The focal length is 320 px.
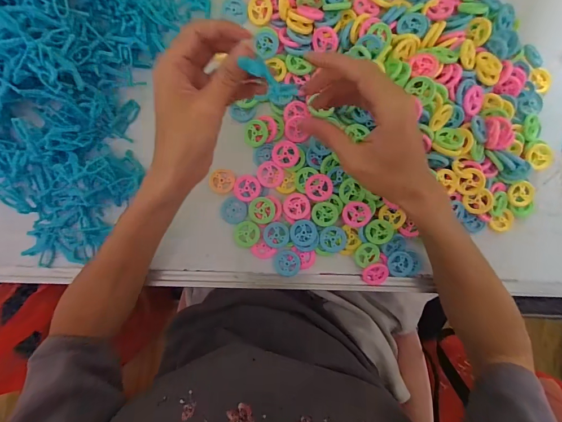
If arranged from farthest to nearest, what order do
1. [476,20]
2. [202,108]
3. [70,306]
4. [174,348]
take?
[174,348] > [476,20] > [70,306] > [202,108]

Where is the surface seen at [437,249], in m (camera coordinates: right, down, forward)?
(0.151, 0.037, 0.309)

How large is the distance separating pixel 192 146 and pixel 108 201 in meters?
0.169

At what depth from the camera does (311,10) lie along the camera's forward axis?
34.6 centimetres

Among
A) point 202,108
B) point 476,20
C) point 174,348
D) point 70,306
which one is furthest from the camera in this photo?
point 174,348

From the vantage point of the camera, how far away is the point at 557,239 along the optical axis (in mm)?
380

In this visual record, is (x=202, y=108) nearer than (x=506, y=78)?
Yes

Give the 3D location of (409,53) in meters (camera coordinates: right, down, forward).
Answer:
(0.137, -0.168, 0.341)

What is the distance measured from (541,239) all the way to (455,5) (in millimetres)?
288

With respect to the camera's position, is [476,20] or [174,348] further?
[174,348]

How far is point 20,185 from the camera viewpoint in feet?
1.143

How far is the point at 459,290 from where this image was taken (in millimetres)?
327

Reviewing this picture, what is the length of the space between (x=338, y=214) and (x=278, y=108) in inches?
5.38

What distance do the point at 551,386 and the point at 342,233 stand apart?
24.31 inches

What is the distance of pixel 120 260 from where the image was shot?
291mm

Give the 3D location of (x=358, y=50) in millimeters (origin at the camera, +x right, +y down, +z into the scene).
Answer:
(79, -164, 327)

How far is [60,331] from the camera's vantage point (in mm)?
315

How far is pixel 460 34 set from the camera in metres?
0.347

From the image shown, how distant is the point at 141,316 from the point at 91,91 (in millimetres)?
585

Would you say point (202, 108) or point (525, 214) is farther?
point (525, 214)

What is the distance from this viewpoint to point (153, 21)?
13.22 inches

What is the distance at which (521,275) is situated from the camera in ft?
1.261

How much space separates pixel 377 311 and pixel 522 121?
329 mm
